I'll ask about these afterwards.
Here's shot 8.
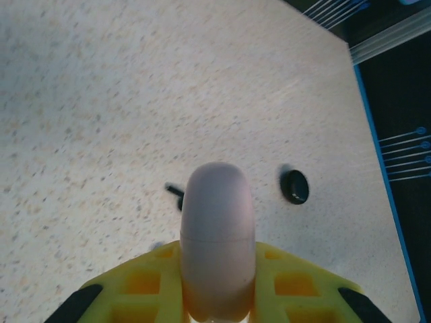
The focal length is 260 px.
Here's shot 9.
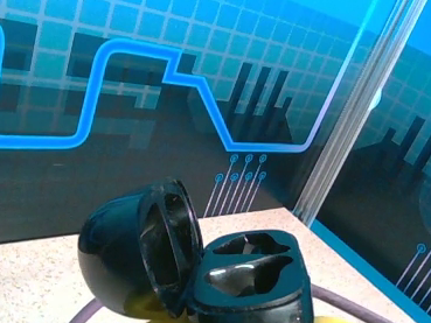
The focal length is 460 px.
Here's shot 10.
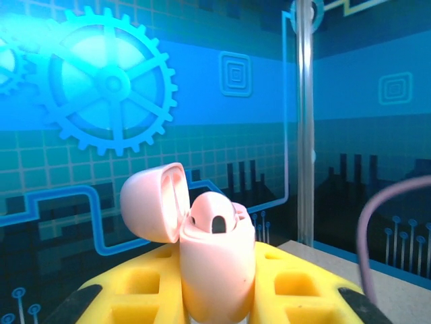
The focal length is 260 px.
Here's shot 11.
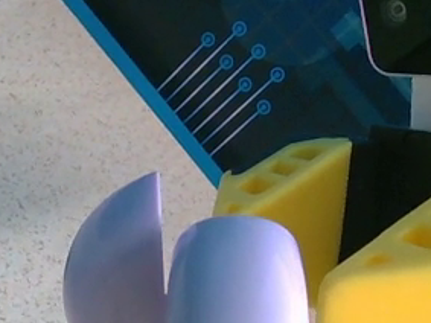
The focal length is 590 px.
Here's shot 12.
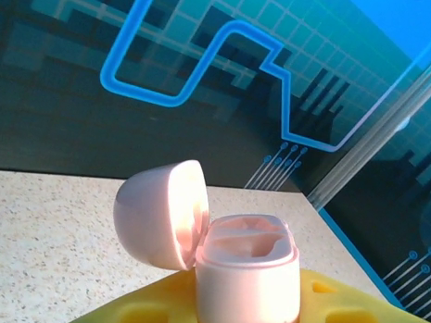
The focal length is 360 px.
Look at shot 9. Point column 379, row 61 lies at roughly 86.0 centimetres from the camera.
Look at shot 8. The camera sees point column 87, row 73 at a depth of 22.2 centimetres.
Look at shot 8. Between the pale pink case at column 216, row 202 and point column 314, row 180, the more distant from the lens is point column 314, row 180.
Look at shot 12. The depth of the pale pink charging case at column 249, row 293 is 6.1 centimetres.
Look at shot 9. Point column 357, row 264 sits 90.8 centimetres from the camera.
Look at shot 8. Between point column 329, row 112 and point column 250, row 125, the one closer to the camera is point column 250, row 125.
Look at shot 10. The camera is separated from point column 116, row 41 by 52.5 centimetres.
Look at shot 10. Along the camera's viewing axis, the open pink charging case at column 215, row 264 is 6.0 centimetres out.
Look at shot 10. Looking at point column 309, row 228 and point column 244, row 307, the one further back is point column 309, row 228.
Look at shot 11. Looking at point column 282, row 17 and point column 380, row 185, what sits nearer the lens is point column 380, row 185.
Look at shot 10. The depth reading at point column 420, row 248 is 66.0 centimetres.
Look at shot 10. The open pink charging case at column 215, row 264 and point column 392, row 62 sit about 80.4 centimetres from each other.
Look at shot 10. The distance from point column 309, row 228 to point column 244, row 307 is 91.9 centimetres.
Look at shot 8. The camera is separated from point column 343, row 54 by 66.3 centimetres.
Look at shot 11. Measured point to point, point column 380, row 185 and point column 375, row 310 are 8.5 centimetres apart.
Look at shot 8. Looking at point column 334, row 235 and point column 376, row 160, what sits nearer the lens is point column 334, row 235.
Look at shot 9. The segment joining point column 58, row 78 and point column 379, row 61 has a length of 59.8 centimetres.
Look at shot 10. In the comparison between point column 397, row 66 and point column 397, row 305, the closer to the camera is point column 397, row 305.
